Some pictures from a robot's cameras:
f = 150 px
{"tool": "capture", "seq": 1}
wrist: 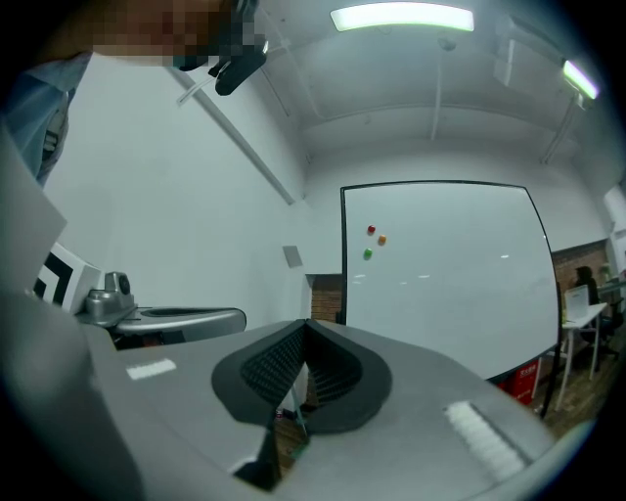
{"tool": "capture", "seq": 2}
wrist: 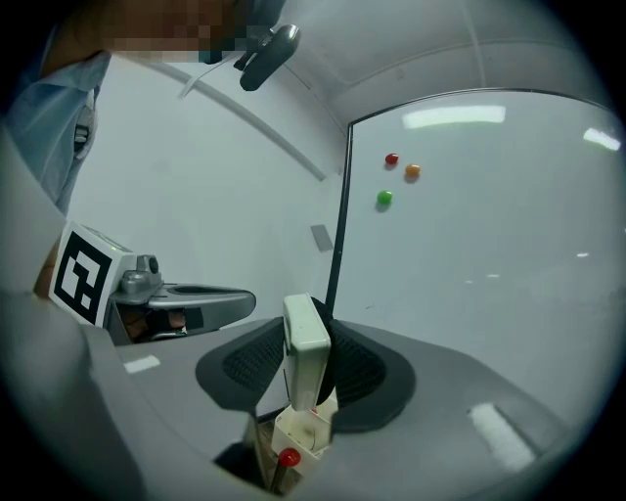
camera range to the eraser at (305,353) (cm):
8
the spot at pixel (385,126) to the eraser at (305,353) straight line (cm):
50
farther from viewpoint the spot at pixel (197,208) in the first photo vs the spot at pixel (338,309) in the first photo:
spot at pixel (338,309) in the first photo
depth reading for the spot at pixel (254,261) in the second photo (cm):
82
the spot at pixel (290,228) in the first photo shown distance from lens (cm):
141
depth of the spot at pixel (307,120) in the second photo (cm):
113
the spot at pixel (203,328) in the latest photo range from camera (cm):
10
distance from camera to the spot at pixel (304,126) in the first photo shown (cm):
155
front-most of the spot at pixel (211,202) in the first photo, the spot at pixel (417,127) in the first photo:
spot at pixel (211,202) in the first photo
